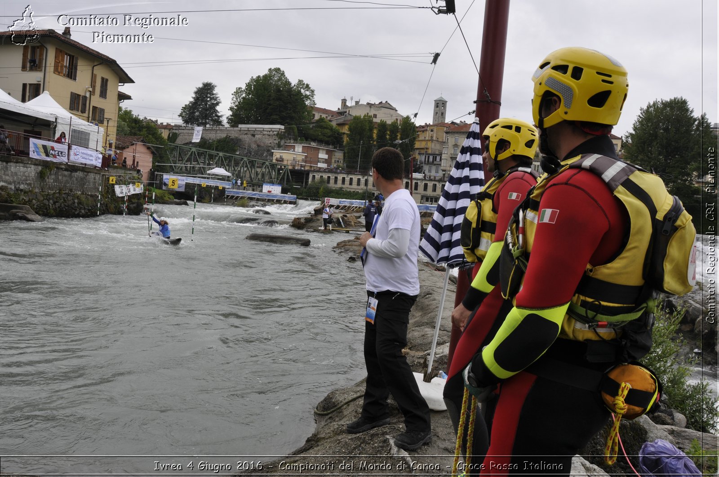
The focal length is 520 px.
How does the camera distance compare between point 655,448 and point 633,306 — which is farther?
point 655,448

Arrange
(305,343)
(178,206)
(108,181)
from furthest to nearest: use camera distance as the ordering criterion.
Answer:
1. (178,206)
2. (108,181)
3. (305,343)

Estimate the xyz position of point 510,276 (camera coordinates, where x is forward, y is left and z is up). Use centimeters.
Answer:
(206, -59, -15)

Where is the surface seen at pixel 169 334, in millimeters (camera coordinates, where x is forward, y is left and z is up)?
(8945, 3261, -1648)

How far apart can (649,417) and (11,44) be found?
49.6 meters

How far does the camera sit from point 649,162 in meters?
42.1

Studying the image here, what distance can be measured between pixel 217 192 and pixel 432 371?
57.2 metres

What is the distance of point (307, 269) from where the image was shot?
19359mm

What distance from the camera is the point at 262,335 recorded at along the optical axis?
9422mm

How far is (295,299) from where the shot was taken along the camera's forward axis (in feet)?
43.5

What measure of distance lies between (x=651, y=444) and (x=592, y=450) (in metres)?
0.50

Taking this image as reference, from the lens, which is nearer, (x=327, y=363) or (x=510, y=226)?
(x=510, y=226)

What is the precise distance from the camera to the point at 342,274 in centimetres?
1922

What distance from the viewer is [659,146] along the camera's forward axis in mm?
42219

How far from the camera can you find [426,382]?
4910mm

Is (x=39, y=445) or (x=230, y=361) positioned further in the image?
(x=230, y=361)

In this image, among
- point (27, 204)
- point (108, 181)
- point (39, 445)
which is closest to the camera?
point (39, 445)

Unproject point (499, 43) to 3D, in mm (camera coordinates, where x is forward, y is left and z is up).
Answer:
(4891, -1315, 1827)

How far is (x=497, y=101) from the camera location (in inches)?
192

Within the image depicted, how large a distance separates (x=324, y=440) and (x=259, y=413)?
5.07 feet

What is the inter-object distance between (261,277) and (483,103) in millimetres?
12865

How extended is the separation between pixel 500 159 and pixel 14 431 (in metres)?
5.10

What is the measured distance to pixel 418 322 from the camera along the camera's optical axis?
10992 mm
